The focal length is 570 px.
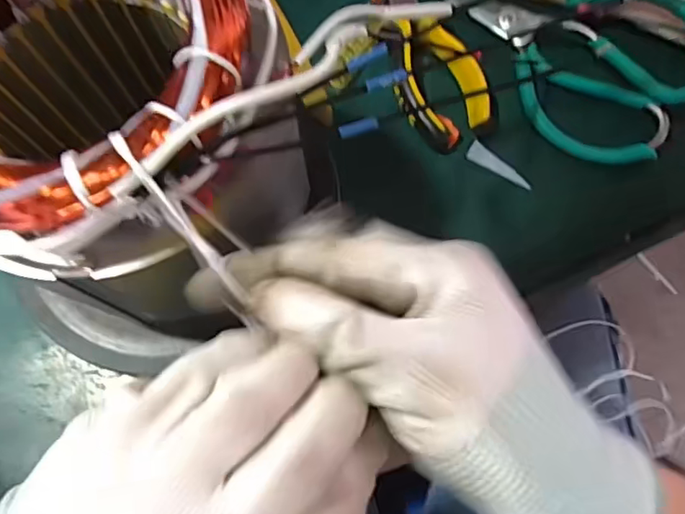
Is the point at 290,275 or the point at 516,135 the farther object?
the point at 516,135

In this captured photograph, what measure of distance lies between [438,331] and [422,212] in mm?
181

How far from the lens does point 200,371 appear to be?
16.9 centimetres

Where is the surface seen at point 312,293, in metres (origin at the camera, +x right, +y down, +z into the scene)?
(-0.010, 0.012, 0.187)

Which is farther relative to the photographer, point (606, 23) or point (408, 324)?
point (606, 23)

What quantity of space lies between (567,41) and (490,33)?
0.05 meters

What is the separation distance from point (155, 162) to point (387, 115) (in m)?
0.21

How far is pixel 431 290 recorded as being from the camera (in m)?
0.19

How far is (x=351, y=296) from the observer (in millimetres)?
193

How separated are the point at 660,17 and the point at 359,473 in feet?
1.04

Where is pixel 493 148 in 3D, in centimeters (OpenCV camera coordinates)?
(9.4, -6.8, 35.6)

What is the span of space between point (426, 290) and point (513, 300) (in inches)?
1.33

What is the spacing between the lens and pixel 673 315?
115.7cm

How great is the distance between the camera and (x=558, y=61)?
1.201ft

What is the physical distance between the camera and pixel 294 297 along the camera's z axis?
18.6cm

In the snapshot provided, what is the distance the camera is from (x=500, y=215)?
343 mm

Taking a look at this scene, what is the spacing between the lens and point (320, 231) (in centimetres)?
21.9

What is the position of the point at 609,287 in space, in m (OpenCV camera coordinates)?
(0.542, 0.061, 1.183)

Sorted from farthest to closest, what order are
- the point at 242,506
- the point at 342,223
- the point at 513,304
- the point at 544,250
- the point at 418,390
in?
the point at 544,250, the point at 342,223, the point at 513,304, the point at 418,390, the point at 242,506

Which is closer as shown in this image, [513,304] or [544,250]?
[513,304]

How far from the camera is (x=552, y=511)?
18.3 centimetres

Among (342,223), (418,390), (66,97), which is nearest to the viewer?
(418,390)

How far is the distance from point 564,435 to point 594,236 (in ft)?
0.58
